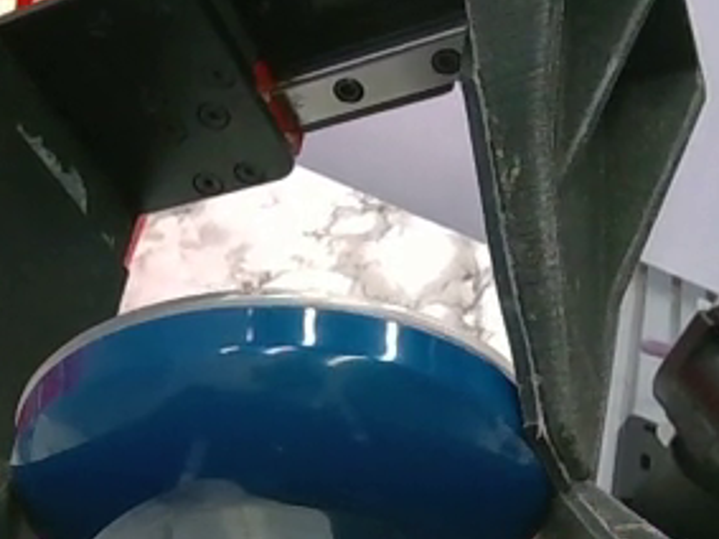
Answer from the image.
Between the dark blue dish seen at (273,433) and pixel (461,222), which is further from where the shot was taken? pixel (461,222)
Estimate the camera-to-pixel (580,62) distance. about 15 centimeters
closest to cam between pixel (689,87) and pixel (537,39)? pixel (537,39)
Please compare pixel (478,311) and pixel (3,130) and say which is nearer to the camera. pixel (3,130)
